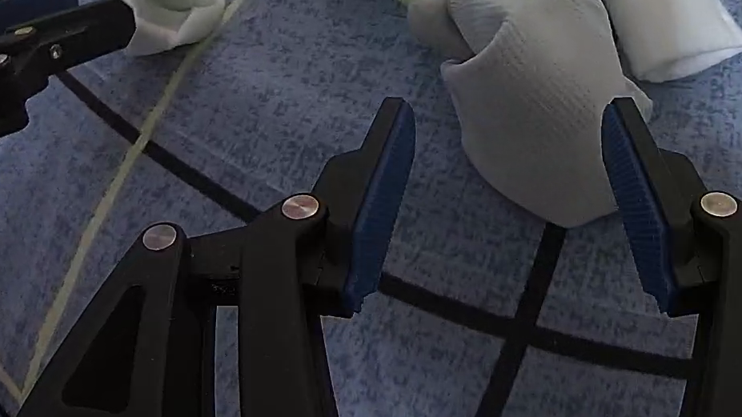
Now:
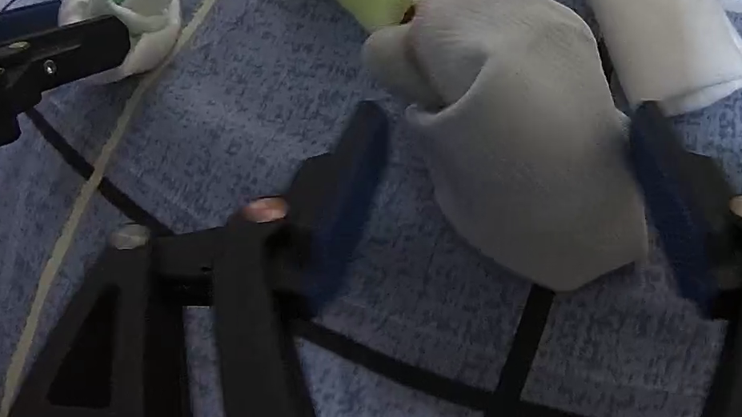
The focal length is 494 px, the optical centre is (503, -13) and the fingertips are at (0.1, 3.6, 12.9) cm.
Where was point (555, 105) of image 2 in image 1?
[569, 61]
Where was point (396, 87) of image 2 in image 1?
[435, 42]
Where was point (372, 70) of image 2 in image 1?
[414, 29]
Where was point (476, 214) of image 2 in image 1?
[499, 159]
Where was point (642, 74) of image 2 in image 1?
[642, 42]
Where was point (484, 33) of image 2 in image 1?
out of view
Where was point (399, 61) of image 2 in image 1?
[439, 19]
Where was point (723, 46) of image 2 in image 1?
[714, 22]
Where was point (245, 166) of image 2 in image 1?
[291, 125]
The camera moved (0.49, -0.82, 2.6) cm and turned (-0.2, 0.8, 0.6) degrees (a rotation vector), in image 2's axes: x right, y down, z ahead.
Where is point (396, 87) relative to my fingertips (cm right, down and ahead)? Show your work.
In image 1: (435, 42)
Lens distortion: small
Corrected for the turn = (435, 42) rotated by (0.2, -0.8, -0.6) degrees = (429, 41)
Disparity in y = 41 − 87 = -46 px
Pixels from centre = 41 − (-13) = 54 px
Depth = (focal length × move down − pixels from centre × move ahead) ÷ disparity = (494 × (-0.82) − 54 × 2.6) ÷ (-46) = (-405.08 − 140.4) ÷ (-46) = -545.48 ÷ (-46) = 11.9 cm
Right of the camera = (x − centre x) × depth ÷ focal length = (396 − 503) × 11.9 ÷ 494 = -2.6 cm
Down from the camera = (y − centre y) × depth ÷ focal length = (87 − (-13)) × 11.9 ÷ 494 = 2.4 cm
From the fingertips = (right, down, depth) − fingertips = (-2.6, 2.4, 11.9) − (0.1, 3.6, 12.9) = (-2.7, -1.2, -1.0) cm
Is that point where the fingertips would close? maybe
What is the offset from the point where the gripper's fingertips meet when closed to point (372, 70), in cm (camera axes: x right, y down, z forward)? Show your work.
In image 1: (414, 29)
Lens distortion: small
Corrected for the turn = (414, 29) rotated by (0.2, -0.8, -0.6) degrees = (407, 28)
Disparity in y = 28 − 70 = -42 px
Pixels from centre = 28 − (-13) = 41 px
Depth = (focal length × move down − pixels from centre × move ahead) ÷ disparity = (494 × (-0.82) − 41 × 2.6) ÷ (-42) = (-405.08 − 106.6) ÷ (-42) = -511.68 ÷ (-42) = 12.2 cm
Right of the camera = (x − centre x) × depth ÷ focal length = (372 − 503) × 12.2 ÷ 494 = -3.2 cm
Down from the camera = (y − centre y) × depth ÷ focal length = (70 − (-13)) × 12.2 ÷ 494 = 2.0 cm
From the fingertips = (right, down, depth) − fingertips = (-3.2, 2.0, 12.2) − (0.1, 3.6, 12.9) = (-3.3, -1.6, -0.7) cm
Is that point where the fingertips would close? maybe
